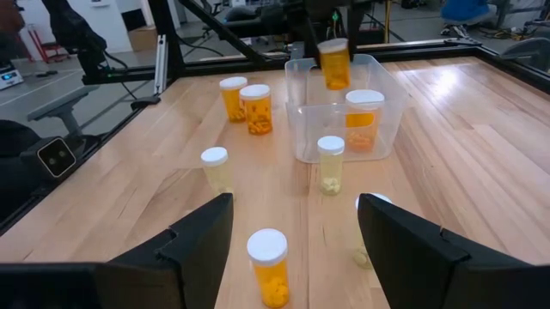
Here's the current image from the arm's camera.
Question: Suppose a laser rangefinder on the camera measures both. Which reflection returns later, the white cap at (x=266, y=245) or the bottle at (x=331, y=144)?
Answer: the bottle

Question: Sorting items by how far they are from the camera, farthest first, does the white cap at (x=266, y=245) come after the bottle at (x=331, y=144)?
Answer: yes

